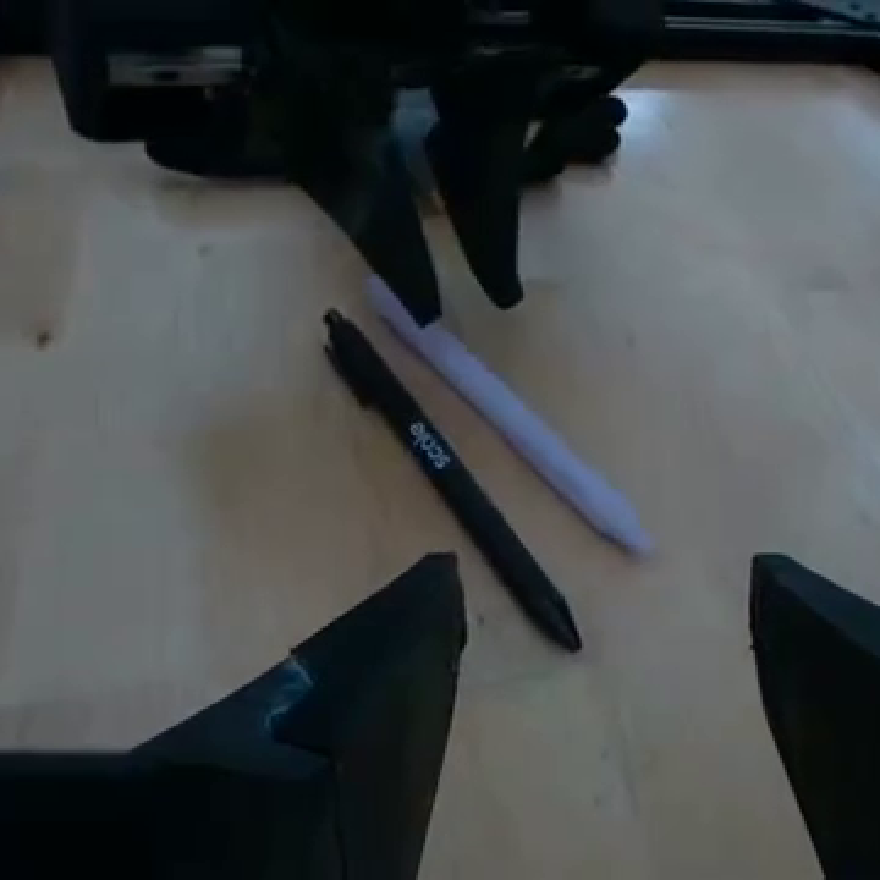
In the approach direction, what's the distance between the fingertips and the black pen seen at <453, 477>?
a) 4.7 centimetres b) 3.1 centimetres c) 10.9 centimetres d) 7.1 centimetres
c
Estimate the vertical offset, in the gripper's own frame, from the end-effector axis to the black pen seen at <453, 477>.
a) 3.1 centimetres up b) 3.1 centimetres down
b
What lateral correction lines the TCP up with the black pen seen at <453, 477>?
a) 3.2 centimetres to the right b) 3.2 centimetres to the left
b
